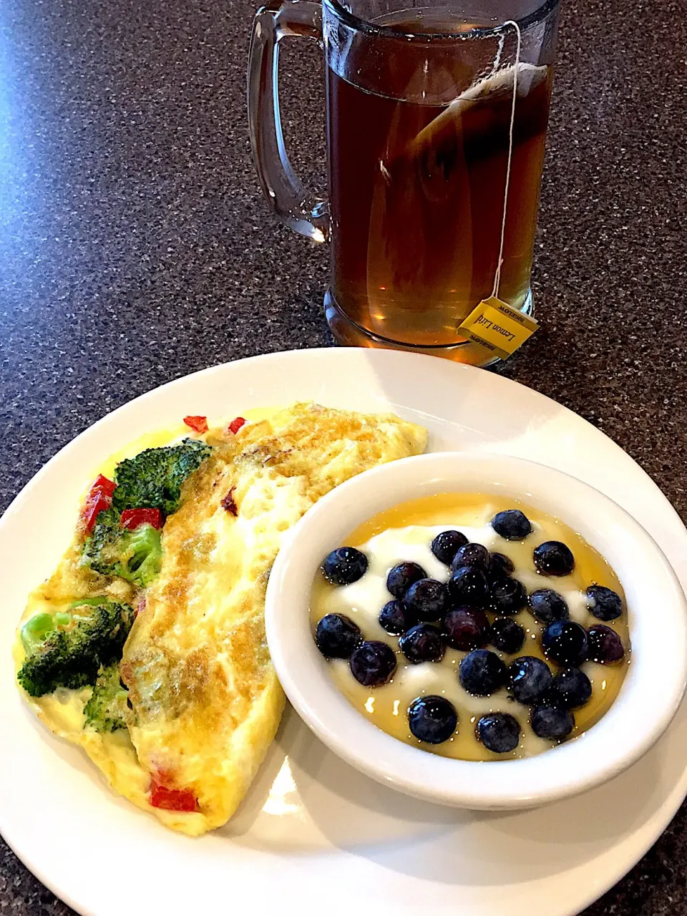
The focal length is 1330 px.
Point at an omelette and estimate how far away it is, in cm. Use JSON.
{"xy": [186, 605], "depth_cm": 46.6}
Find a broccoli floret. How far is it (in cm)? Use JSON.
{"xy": [78, 650], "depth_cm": 44.5}
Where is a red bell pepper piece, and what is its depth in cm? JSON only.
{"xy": [97, 501], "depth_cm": 49.1}
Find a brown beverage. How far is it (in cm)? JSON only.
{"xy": [431, 195], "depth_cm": 49.5}
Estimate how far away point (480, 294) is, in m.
0.53
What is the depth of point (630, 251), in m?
0.62
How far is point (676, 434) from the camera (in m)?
0.54
